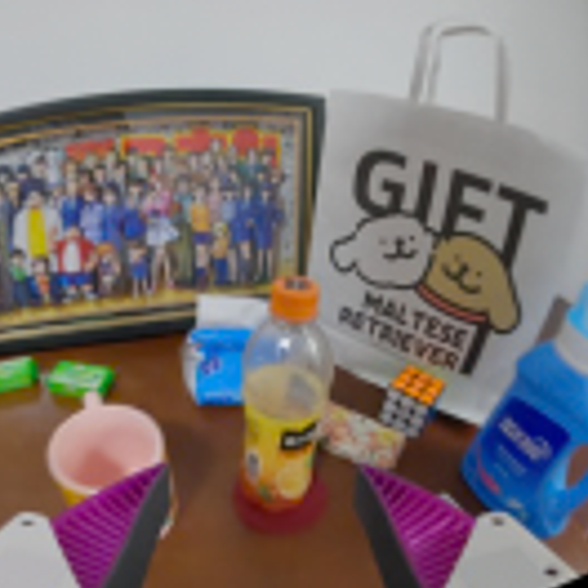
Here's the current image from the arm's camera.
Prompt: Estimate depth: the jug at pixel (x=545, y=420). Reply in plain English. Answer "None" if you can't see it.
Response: Roughly 27.0 cm.

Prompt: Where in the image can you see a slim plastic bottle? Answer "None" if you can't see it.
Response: (x=287, y=412)

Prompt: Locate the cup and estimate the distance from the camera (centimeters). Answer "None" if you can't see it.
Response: (x=104, y=456), 29.1 cm

